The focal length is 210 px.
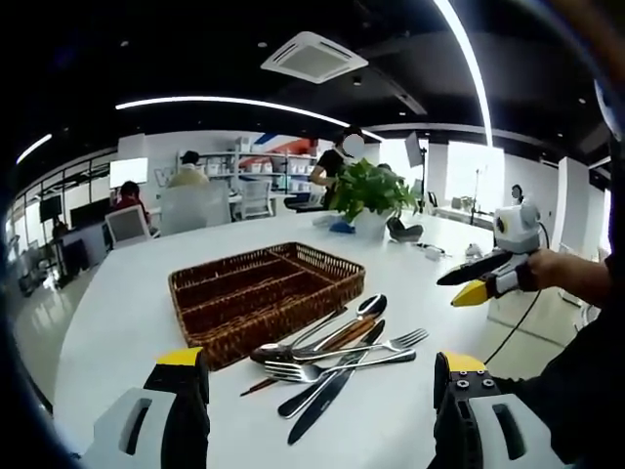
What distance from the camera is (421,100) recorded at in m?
2.639

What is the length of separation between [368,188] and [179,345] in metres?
0.719

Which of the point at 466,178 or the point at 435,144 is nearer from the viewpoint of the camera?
the point at 466,178

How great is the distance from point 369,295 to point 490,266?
23.8 cm

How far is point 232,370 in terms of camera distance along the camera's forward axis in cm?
20.5

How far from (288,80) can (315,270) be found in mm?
3296

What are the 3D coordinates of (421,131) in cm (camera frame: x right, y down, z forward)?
(229.5, -281.9, 385.3)

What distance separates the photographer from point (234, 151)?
11.960 ft

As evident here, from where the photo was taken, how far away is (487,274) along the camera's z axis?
0.696 feet

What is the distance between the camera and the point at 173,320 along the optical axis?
0.890 ft

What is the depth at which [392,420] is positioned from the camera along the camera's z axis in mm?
152

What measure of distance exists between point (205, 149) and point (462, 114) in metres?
5.228

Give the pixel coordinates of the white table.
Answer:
(117, 322)

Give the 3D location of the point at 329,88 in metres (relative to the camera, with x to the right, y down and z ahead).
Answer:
(0.099, -2.722, 2.654)

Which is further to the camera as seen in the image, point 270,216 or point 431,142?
point 431,142

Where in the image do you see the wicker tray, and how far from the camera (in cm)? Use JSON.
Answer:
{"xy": [210, 327], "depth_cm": 26.6}

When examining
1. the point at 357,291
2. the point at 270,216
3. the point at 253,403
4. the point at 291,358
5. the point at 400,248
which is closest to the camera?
the point at 253,403

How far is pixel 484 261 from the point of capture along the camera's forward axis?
0.245m

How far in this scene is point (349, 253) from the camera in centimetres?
62.7
